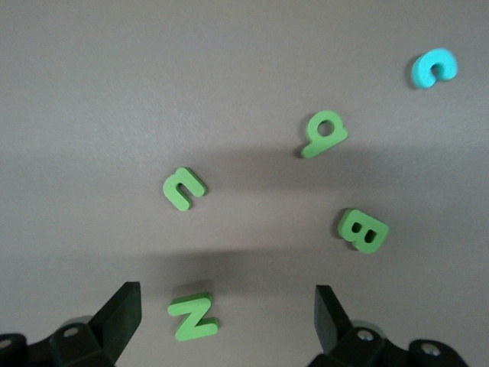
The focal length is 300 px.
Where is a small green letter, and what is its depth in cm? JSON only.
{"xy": [359, 228], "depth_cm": 21.0}
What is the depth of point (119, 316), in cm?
12.6
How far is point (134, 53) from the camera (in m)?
0.198
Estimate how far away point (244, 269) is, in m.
0.218
